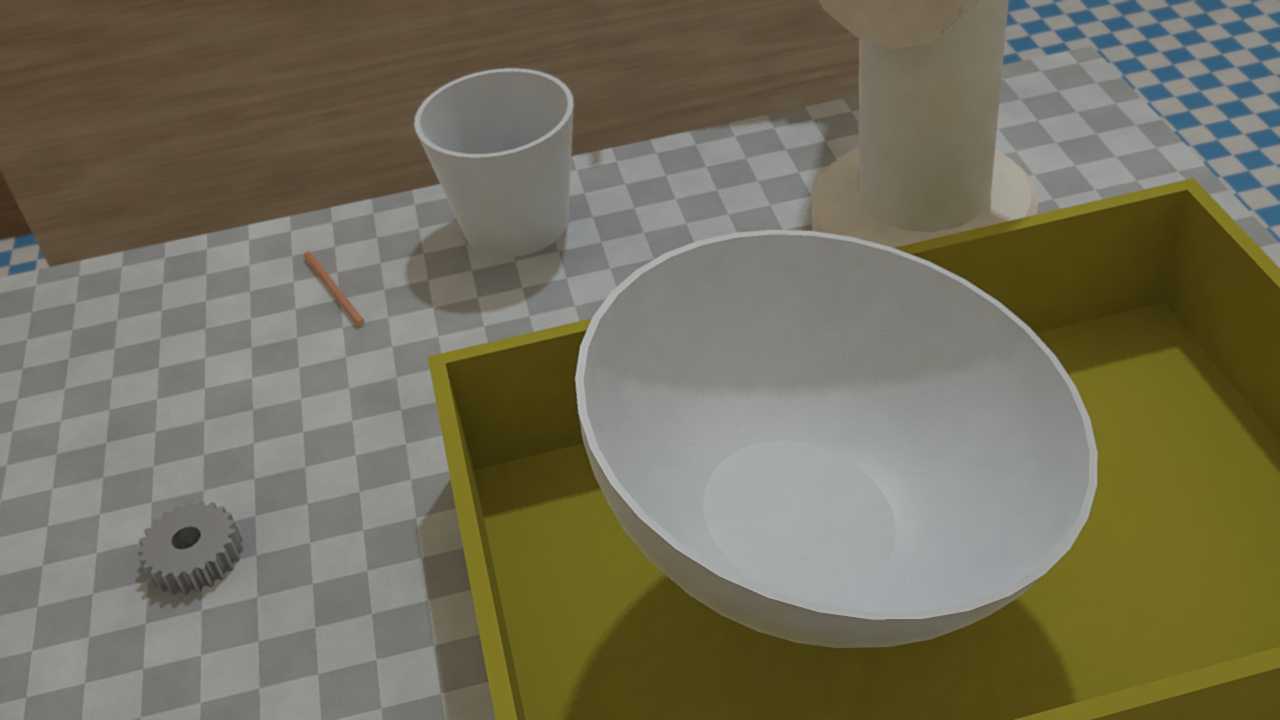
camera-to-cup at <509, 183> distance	75.8 cm
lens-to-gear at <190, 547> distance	64.5 cm
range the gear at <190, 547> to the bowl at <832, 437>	30.2 cm
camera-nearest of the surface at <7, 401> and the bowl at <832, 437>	The bowl at <832, 437>
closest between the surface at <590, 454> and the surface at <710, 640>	The surface at <590, 454>
